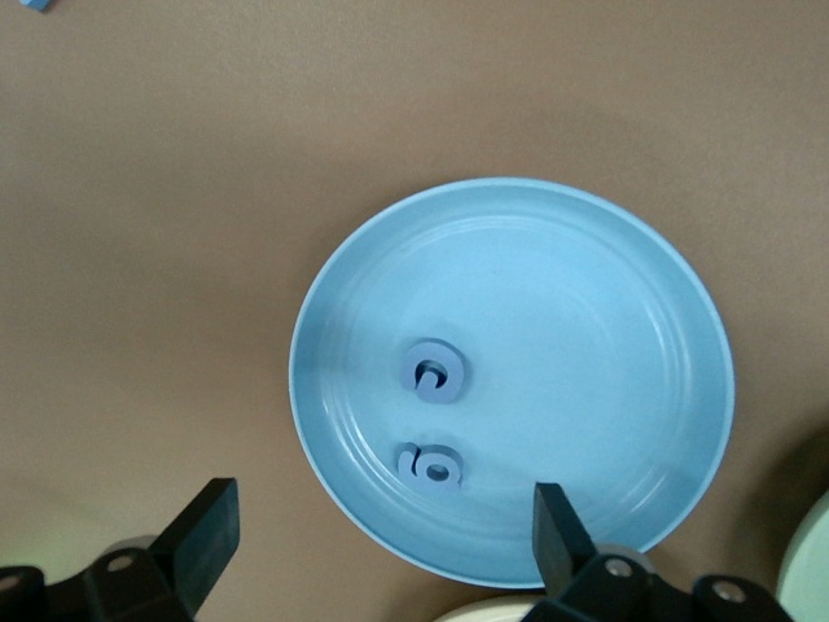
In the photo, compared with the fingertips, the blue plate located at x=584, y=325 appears higher.
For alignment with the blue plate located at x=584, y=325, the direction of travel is right.
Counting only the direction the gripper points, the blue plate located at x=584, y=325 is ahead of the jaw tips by 7.2 cm.
